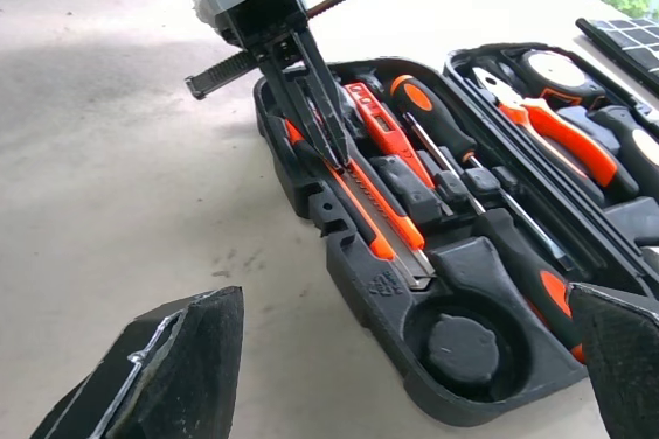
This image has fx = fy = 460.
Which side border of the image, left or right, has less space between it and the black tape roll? right
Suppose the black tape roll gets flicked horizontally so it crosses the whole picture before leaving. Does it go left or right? left
